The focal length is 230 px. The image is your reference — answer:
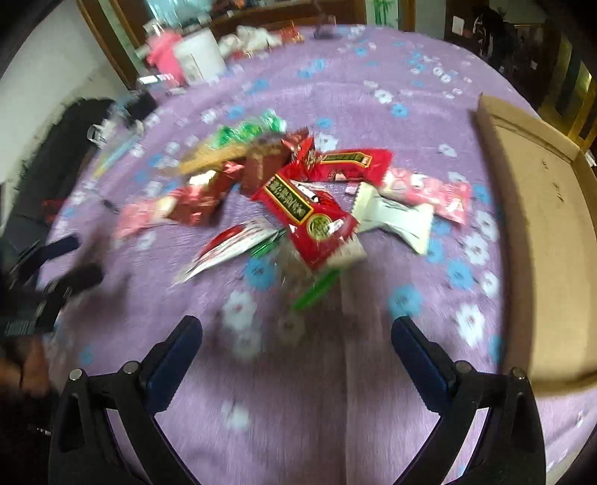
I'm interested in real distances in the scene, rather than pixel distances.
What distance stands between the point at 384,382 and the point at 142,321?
0.616ft

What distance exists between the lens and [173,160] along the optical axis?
25.2 cm

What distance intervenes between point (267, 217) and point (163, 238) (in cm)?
10.8

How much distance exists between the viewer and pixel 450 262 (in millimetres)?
131

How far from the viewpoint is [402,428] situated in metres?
0.092

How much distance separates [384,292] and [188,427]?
162 mm

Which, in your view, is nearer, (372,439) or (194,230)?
(372,439)

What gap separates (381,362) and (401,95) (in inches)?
11.97

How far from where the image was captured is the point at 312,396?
113 mm

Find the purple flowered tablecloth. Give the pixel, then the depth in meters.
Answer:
[298, 391], 0.116 meters

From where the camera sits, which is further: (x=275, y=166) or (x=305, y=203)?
(x=275, y=166)

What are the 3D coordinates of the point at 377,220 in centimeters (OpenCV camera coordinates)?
(5.2, -1.9, 14.1)

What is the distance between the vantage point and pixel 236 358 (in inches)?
5.15

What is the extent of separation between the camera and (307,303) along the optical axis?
14.0cm

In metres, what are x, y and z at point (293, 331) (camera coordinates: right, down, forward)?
(-0.002, 0.049, 0.134)

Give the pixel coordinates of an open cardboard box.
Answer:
(540, 223)

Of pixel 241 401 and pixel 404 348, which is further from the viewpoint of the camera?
pixel 241 401

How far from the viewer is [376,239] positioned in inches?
5.91

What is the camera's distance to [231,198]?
0.635 ft
